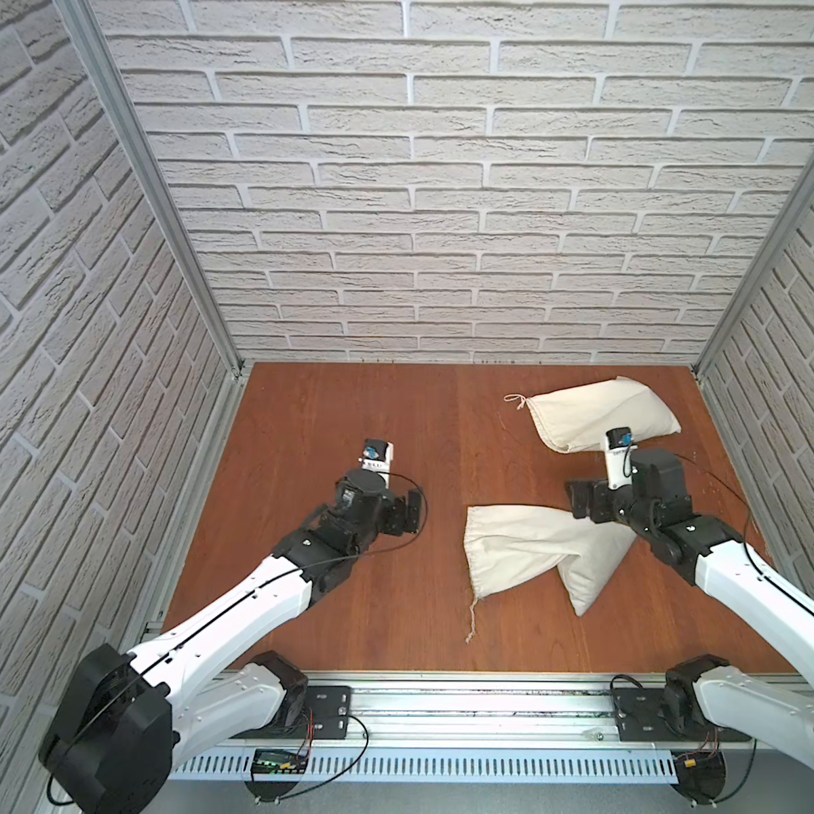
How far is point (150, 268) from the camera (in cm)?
91.9
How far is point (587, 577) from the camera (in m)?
0.822
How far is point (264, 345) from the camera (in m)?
1.229
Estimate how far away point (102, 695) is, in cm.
44.3
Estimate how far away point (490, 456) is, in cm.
106.4
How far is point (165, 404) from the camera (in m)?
0.969
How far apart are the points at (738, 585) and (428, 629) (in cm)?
49.5
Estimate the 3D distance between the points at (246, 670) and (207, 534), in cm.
38.5
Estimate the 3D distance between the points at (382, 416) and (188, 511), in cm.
45.0
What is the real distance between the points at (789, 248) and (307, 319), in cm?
102.7
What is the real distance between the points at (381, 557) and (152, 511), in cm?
44.5
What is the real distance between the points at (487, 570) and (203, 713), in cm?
48.3
